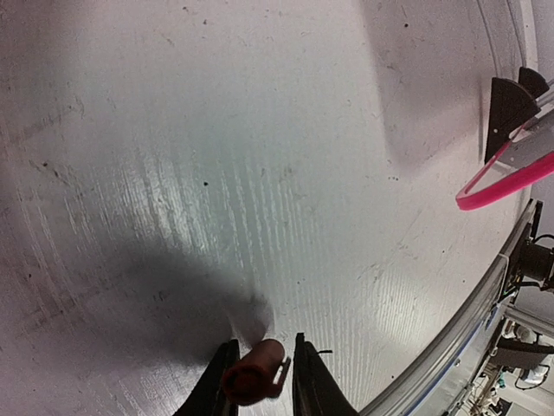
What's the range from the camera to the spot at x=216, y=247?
It's about 84 mm away.
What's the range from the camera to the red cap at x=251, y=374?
It's about 66 mm away.
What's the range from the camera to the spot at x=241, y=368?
It's about 67 mm away.
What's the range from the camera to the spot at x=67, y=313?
It's about 62 mm away.
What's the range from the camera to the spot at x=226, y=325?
It's about 92 mm away.
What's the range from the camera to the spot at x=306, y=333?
It's about 116 mm away.
